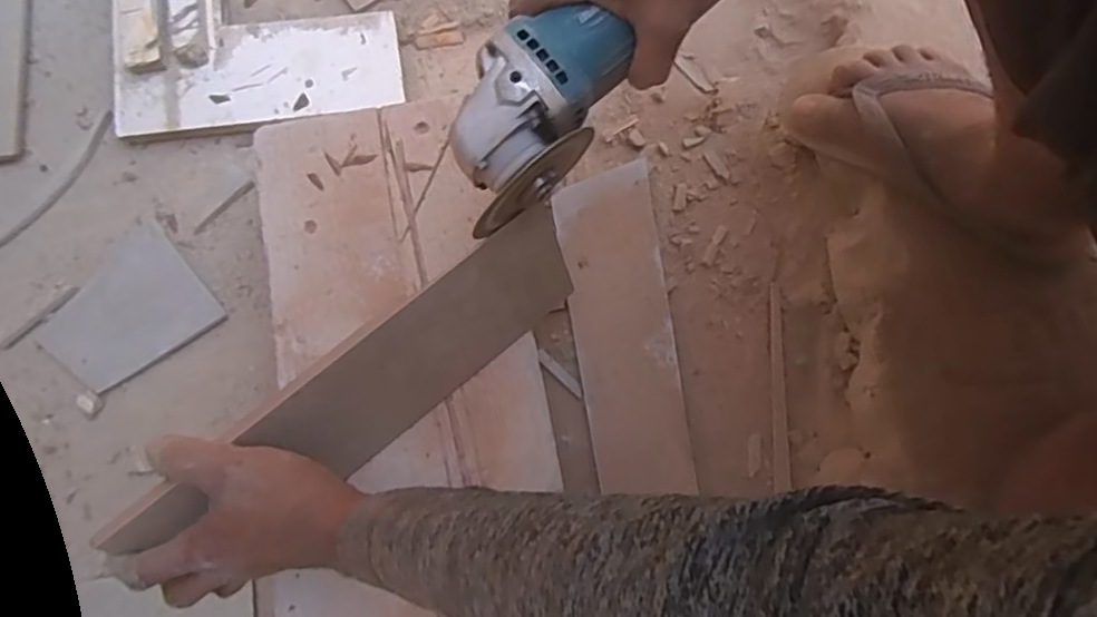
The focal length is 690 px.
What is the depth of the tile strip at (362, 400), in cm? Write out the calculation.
Edge pixels: (107, 555), (550, 212)
Real size ~ 36.8 cm
Size in the image = sqrt((550 - 107)**2 + (555 - 212)**2) = 560 px
Distance = focal length * real size / size in the image = 690 * 36.8 / 560 = 45.3 cm
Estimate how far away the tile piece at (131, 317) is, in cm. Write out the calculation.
Edge pixels: (62, 365), (190, 266)
Real size ~ 14.0 cm
Size in the image = sqrt((190 - 62)**2 + (365 - 266)**2) = 162 px
Distance = focal length * real size / size in the image = 690 * 14.0 / 162 = 59.6 cm
